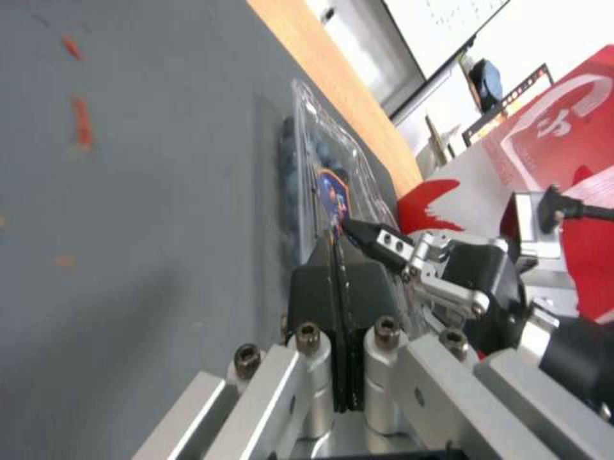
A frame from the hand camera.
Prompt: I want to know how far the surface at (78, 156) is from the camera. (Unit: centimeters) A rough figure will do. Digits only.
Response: 13

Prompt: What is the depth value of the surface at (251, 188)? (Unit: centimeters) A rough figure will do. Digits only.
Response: 22

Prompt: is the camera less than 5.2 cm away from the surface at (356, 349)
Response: No.

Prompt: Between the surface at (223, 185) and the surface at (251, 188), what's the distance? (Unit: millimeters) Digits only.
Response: 25

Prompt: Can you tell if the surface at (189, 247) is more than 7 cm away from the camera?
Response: Yes.

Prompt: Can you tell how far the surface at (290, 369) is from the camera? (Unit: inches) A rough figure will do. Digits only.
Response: 3

